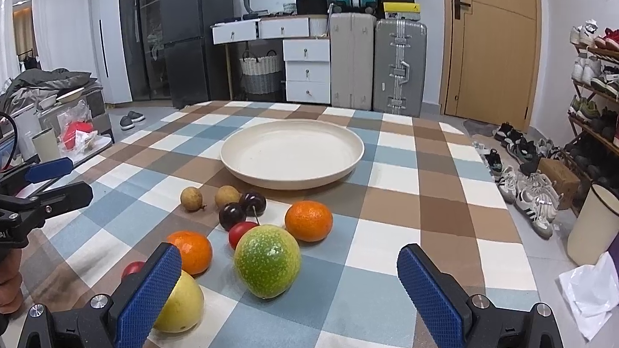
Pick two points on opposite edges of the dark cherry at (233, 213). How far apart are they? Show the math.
True span ~ 2.9 cm
Opposite edges: (219, 222), (242, 208)
Apparent span = sqrt((242 - 219)**2 + (222 - 208)**2) = 27 px
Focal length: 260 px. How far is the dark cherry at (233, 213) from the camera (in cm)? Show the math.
Depth = focal length * true span / apparent span = 260 * 2.9 / 27 = 27.9 cm
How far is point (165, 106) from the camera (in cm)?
303.5
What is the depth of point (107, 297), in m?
0.062
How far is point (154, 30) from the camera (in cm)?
252.6
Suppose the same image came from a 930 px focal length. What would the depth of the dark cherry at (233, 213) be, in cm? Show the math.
Depth = focal length * true span / apparent span = 930 * 2.9 / 27 = 99.9 cm
